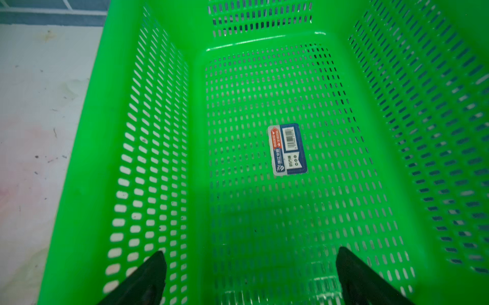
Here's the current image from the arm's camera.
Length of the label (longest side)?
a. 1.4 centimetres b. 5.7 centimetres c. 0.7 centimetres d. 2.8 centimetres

b.

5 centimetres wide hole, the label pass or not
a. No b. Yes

b.

